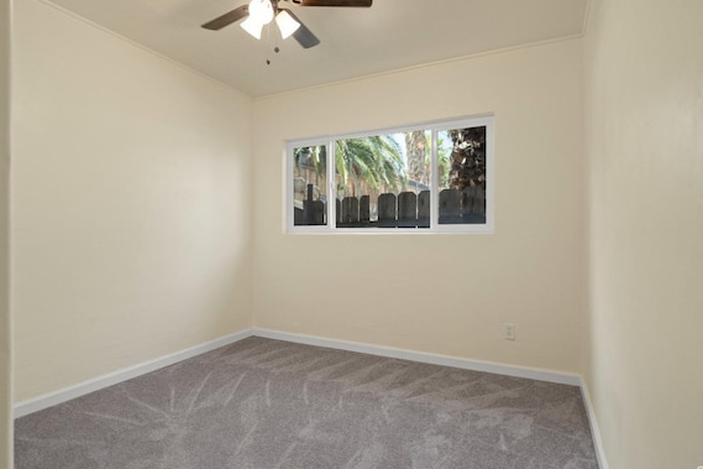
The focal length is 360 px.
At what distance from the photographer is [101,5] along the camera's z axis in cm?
240

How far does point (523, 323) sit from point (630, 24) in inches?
86.0

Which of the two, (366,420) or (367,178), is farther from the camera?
(367,178)

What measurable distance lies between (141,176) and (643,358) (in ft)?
10.9

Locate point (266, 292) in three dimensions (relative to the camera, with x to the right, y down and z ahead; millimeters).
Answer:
(-948, 647, 4000)

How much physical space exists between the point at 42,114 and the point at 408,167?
9.20ft

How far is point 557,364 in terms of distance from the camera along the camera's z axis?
2.78m

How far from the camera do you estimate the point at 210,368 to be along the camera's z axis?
3.07 metres

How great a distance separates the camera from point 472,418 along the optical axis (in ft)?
7.32

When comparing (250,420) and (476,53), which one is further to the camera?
(476,53)

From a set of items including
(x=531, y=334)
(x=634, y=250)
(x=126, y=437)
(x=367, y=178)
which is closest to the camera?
(x=634, y=250)

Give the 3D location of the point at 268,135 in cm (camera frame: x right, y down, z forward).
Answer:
(-92, -110, 401)

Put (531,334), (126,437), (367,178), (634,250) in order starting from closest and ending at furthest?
1. (634,250)
2. (126,437)
3. (531,334)
4. (367,178)

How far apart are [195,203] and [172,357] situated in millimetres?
1401

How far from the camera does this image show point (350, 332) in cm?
356

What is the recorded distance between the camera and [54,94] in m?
2.41

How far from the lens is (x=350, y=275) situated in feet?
11.7

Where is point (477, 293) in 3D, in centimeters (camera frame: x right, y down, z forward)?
(106, 50, 303)

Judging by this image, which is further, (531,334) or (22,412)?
(531,334)

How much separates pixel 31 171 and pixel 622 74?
3224mm

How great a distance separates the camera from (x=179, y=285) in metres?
3.26

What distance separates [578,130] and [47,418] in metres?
4.07

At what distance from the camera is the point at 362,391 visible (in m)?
2.63
